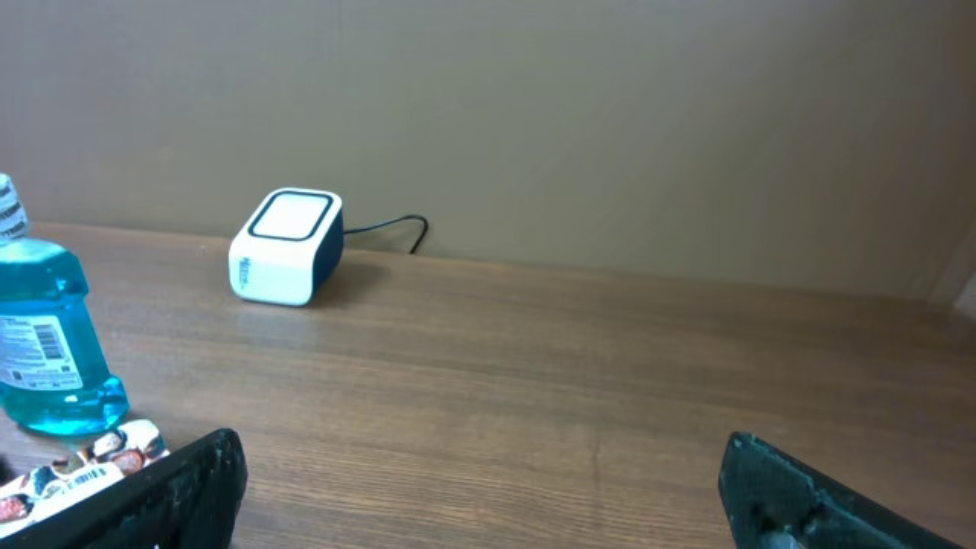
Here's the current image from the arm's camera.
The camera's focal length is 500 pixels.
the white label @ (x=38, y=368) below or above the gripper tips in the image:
above
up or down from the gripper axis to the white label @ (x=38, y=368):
down
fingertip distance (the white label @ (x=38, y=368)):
35.2 centimetres
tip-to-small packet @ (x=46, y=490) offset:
24.0 centimetres left / 14.9 centimetres down / 12.2 centimetres forward
